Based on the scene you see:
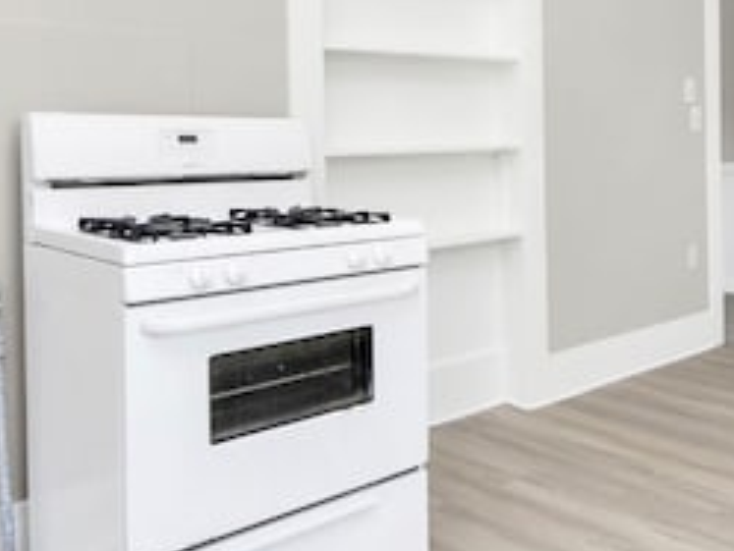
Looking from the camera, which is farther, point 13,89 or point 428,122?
point 428,122

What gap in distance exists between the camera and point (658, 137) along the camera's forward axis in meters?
4.00

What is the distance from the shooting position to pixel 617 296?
3.93m

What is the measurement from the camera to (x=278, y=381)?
84.5 inches

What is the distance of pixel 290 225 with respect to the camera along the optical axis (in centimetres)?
228

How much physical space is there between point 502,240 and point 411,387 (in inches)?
54.9

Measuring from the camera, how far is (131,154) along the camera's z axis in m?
2.49

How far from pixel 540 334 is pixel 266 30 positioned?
1649mm

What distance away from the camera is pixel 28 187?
2420 millimetres

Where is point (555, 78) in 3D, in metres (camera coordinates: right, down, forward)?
(0.79, -0.82, 3.58)

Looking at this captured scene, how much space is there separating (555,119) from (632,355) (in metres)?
1.18

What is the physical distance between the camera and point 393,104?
3378mm

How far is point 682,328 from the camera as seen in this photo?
422 centimetres

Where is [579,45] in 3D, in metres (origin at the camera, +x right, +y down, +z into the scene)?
(0.91, -0.98, 3.64)

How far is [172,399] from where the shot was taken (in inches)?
76.7

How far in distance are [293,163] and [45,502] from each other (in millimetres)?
1067

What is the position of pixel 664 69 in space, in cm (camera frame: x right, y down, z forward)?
(142, -98, 399)

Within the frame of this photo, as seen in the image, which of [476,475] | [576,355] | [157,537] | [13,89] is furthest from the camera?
[576,355]

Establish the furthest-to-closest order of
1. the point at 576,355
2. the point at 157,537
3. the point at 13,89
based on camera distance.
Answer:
the point at 576,355, the point at 13,89, the point at 157,537

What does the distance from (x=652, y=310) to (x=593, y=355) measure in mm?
453

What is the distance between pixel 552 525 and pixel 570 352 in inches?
51.3

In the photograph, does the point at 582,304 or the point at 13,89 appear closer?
the point at 13,89
